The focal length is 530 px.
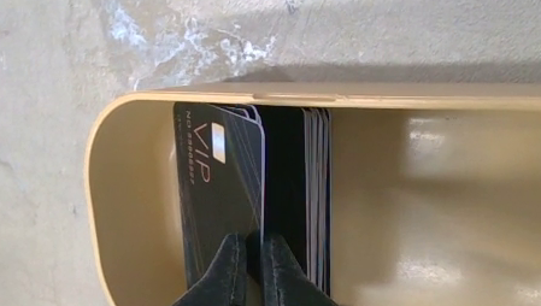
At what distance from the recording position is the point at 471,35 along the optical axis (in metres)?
0.15

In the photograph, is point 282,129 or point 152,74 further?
point 152,74

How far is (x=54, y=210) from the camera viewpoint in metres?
0.29

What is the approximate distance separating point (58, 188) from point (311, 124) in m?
0.19

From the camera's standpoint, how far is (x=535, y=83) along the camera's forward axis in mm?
142

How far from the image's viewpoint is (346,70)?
173 mm

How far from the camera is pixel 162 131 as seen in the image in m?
0.20

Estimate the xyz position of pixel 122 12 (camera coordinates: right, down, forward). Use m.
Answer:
(-0.064, -0.060, 0.228)

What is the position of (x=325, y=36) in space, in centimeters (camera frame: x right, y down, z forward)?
(1.8, -3.8, 17.5)

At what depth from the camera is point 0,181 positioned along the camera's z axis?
0.32m

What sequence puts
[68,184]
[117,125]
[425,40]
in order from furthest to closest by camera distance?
[68,184]
[117,125]
[425,40]

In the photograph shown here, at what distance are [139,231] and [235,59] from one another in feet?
0.26

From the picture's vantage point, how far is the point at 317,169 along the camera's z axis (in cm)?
15.1

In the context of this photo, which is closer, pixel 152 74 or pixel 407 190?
pixel 407 190

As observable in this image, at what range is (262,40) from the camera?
189mm

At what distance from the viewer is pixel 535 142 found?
0.14 metres

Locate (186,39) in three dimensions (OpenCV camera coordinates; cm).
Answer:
(-3.4, -4.5, 21.0)

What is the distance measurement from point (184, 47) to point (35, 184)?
0.482ft

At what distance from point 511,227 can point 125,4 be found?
0.567 ft

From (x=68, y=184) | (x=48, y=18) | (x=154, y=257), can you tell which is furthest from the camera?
(x=68, y=184)

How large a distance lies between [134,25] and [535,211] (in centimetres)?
16.9

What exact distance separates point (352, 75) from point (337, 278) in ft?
0.23
